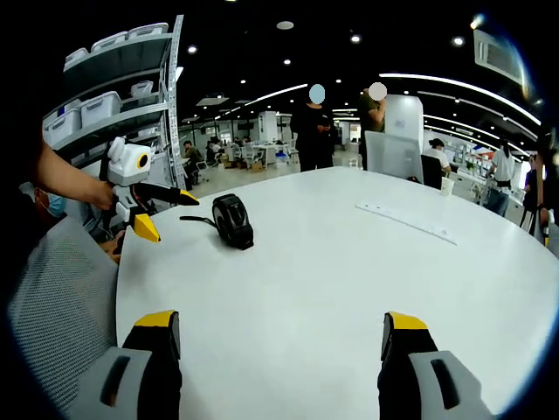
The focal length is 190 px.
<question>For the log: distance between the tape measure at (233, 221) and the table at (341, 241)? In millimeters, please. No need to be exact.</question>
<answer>About 193 mm</answer>
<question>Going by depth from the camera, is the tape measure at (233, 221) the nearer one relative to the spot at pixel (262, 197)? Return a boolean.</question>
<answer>True</answer>
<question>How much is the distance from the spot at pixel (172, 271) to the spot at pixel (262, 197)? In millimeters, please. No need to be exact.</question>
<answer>About 364 mm</answer>
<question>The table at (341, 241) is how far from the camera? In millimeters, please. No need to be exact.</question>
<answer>About 322 mm</answer>
